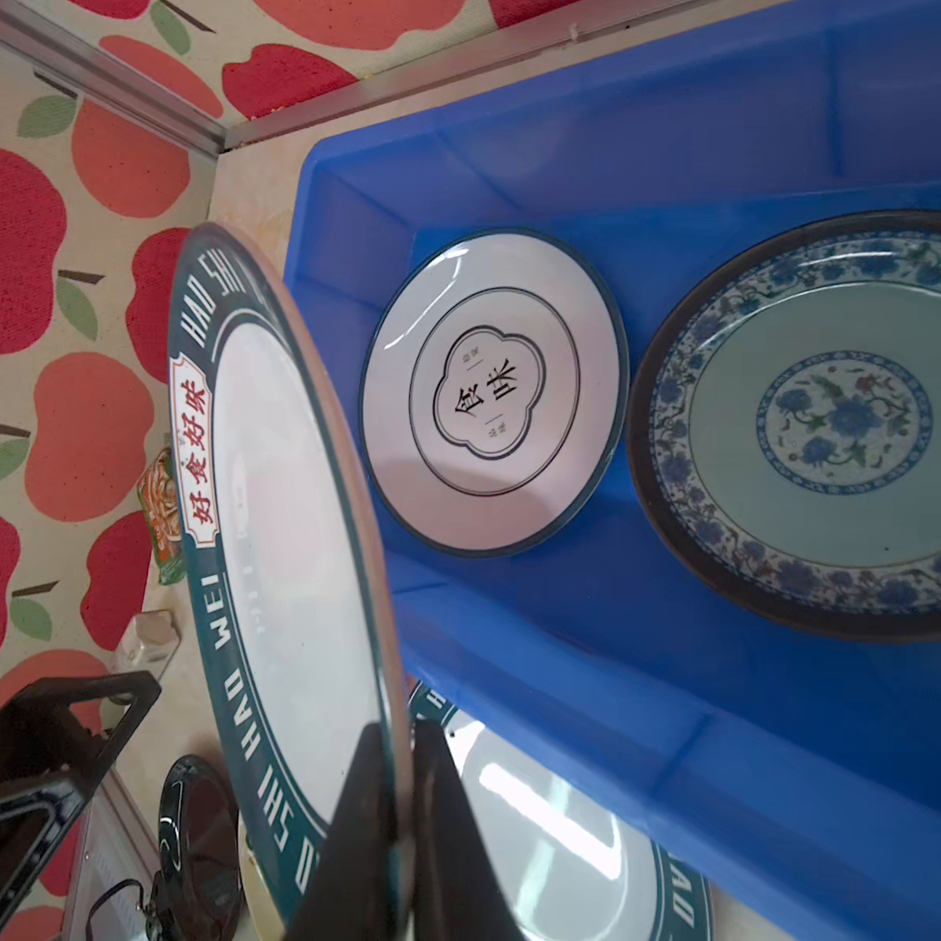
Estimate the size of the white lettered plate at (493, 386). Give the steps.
Physical span ≈ 17.0 cm
Edge pixels: (483, 555), (503, 231)
Apparent span = sqrt((503 - 483)^2 + (555 - 231)^2) = 325 px
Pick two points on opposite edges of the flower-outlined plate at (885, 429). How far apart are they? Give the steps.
Physical span ≈ 14.7 cm
Edge pixels: (886, 212), (886, 639)
Apparent span = 639 - 212 = 427 px
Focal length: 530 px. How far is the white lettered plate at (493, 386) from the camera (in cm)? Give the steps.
Distance = focal length * physical span / apparent span = 530 * 17.0 / 325 = 27.7 cm
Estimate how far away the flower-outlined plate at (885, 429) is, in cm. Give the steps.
Distance = focal length * physical span / apparent span = 530 * 14.7 / 427 = 18.2 cm
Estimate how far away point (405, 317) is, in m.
0.346
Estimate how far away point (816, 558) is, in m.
0.207
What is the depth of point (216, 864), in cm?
47.5
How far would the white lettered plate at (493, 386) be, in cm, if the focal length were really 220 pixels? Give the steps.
Distance = focal length * physical span / apparent span = 220 * 17.0 / 325 = 11.5 cm
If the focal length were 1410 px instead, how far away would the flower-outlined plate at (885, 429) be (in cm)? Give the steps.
Distance = focal length * physical span / apparent span = 1410 * 14.7 / 427 = 48.5 cm
